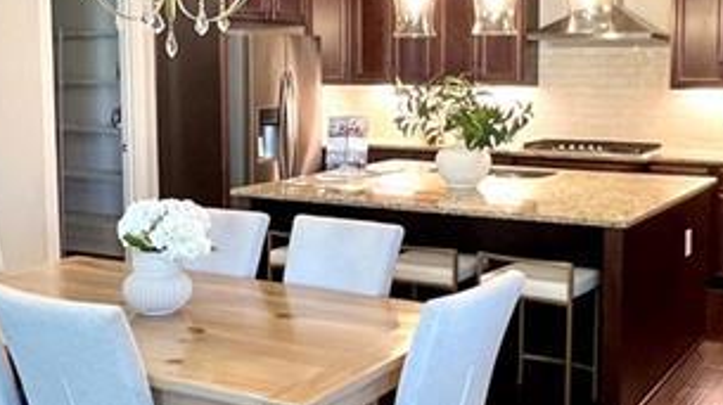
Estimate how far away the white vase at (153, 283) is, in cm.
289.3
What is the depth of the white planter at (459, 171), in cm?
453.5
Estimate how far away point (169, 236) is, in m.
2.83
